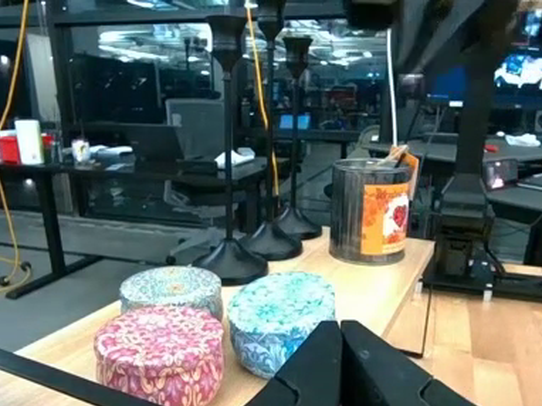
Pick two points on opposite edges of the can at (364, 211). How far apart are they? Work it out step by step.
Real span ≈ 7.1 cm
Endpoints: (332, 210), (407, 213)
Span in pixels = √((407 − 332)² + (213 − 210)²) = 75 px
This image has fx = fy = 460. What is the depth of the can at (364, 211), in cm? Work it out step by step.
Depth = focal length × real span ÷ span in pixels = 460 × 7.1 ÷ 75 = 43.5 cm
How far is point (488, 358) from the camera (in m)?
0.564
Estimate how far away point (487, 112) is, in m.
0.663
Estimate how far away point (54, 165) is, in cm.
227.5
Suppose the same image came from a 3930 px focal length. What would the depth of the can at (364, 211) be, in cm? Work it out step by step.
Depth = focal length × real span ÷ span in pixels = 3930 × 7.1 ÷ 75 = 372.0 cm
